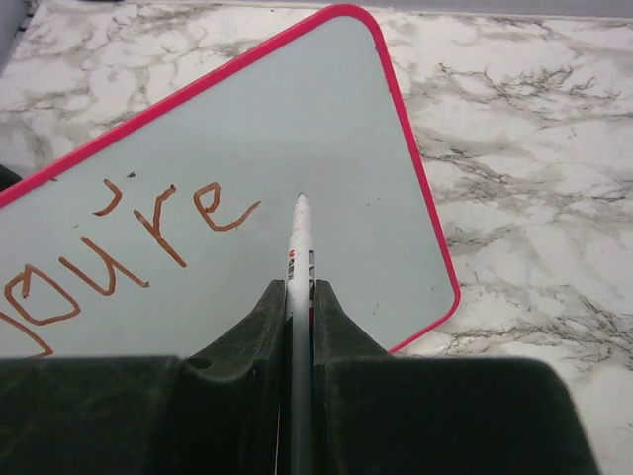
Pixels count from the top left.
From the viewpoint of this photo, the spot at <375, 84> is 240 millimeters away.
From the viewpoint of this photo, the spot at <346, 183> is 263 millimeters away.
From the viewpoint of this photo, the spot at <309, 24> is 211 millimeters away.
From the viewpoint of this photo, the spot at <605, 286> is 369 millimeters away.
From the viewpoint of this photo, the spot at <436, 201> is 420 millimeters away.
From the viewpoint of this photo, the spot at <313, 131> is 239 millimeters away.
